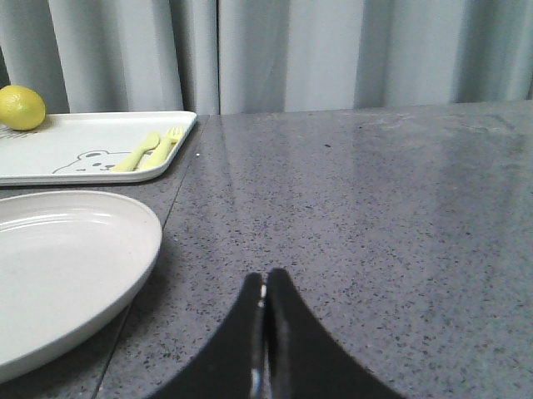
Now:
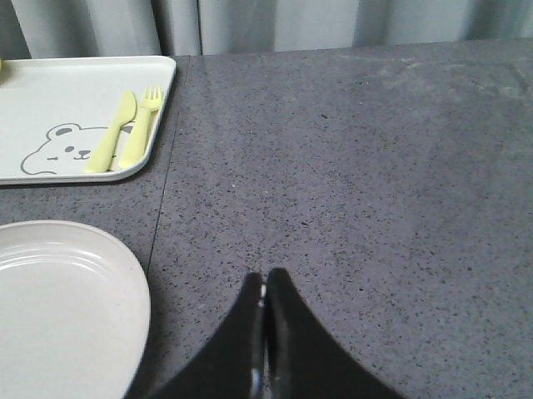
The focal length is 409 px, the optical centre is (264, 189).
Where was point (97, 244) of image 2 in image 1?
[116, 208]
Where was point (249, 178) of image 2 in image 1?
[258, 181]
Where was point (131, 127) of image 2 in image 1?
[152, 152]
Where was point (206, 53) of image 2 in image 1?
[223, 113]
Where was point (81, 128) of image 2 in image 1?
[108, 153]
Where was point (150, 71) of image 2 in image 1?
[173, 122]
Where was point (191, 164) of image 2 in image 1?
[205, 173]
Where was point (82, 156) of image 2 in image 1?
[107, 168]
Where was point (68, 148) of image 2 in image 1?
[96, 164]
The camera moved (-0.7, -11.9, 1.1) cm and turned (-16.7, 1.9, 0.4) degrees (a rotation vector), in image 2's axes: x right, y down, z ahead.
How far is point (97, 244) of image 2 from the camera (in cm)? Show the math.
In image 1: (116, 208)
Lens distortion: small
Corrected for the turn = (116, 208) rotated by (16.7, -1.9, -0.4) degrees = (95, 87)
Shift in y = 87 - 244 = -157 px
Pixels from centre = 87 - 189 = -102 px
Depth = (focal length * move down - pixels from centre * move ahead) / shift = (409 * (-11.9) - (-102) * 1.1) / (-157) = (-4867.1 - (-112.2)) / (-157) = -4754.9 / (-157) = 30.3 cm
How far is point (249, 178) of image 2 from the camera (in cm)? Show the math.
In image 1: (258, 181)
Lens distortion: small
Corrected for the turn = (258, 181) rotated by (16.7, -1.9, -0.4) degrees = (243, 58)
Shift in y = 58 - 178 = -120 px
Pixels from centre = 58 - 189 = -131 px
Depth = (focal length * move down - pixels from centre * move ahead) / shift = (409 * (-11.9) - (-131) * 1.1) / (-120) = (-4867.1 - (-144.1)) / (-120) = -4723 / (-120) = 39.4 cm
